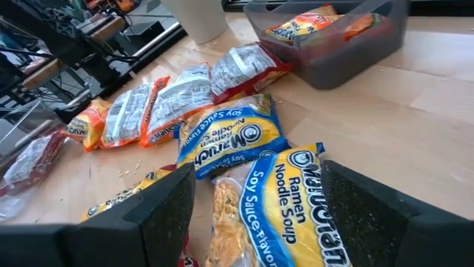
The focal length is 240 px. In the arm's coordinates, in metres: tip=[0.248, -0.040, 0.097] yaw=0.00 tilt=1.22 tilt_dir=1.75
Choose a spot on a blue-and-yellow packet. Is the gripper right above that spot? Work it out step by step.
Blue-and-yellow packet: at (275, 231)
Going straight down, the gripper lands at: (303, 235)
Error right in the picture ≈ -0.017 m
Error up in the picture ≈ 0.006 m
Picture right, in the arm's axes = (cos(yaw), sin(yaw)) = (cos(0.00), sin(0.00)) = (1.000, 0.000)
Picture up, in the arm's axes = (-sin(yaw), cos(yaw)) = (0.000, 1.000)
Move = error right * picture right + error up * picture up = -0.017 * (1.000, 0.000) + 0.006 * (0.000, 1.000) = (-0.017, 0.006) m
Goal = tip + move = (0.248, -0.040) + (-0.017, 0.006) = (0.231, -0.034) m
Length of the move = sqrt((-0.017)^2 + 0.006^2) = 0.018 m
Lined up (within 0.02 m)? 0.018 < 0.02, so yes
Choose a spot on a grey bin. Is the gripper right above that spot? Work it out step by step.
Grey bin: at (328, 58)
Going straight down, the gripper lands at: (303, 235)
Error right in the picture ≈ 0.066 m
Error up in the picture ≈ 0.181 m
Picture right, in the arm's axes = (cos(yaw), sin(yaw)) = (cos(0.00), sin(0.00)) = (1.000, 0.000)
Picture up, in the arm's axes = (-sin(yaw), cos(yaw)) = (0.000, 1.000)
Move = error right * picture right + error up * picture up = 0.066 * (1.000, 0.000) + 0.181 * (0.000, 1.000) = (0.066, 0.181) m
Goal = tip + move = (0.248, -0.040) + (0.066, 0.181) = (0.314, 0.141) m
Length of the move = sqrt(0.066^2 + 0.181^2) = 0.193 m
Lined up (within 0.02 m)? 0.193 >= 0.02, so no
